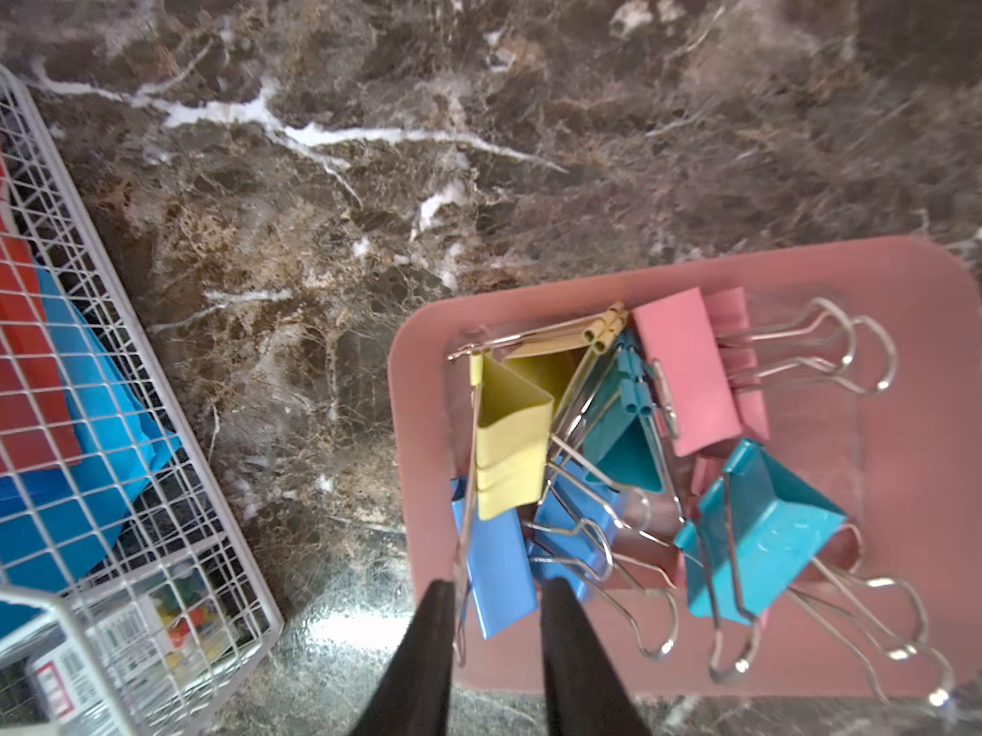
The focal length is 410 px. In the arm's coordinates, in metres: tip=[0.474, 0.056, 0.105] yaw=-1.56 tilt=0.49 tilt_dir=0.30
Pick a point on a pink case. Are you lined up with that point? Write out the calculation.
Pink case: pixel (928, 502)
Where the gripper would land: (518, 517)
Gap right in the picture ≈ 0.157 m
Gap up in the picture ≈ 0.003 m
Picture right, in the arm's axes = (cos(yaw), sin(yaw)) = (cos(-1.56), sin(-1.56)) = (0.011, -1.000)
Picture up, in the arm's axes = (-sin(yaw), cos(yaw)) = (1.000, 0.011)
Move = gap right * picture right + gap up * picture up = 0.157 * (0.011, -1.000) + 0.003 * (1.000, 0.011) = (0.005, -0.157) m
Target = tip + move = (0.474, 0.056) + (0.005, -0.157) = (0.479, -0.101) m
Distance to move = sqrt(0.005^2 + (-0.157)^2) = 0.157 m
Lined up (within 0.02 m)? 0.157 >= 0.02, so no
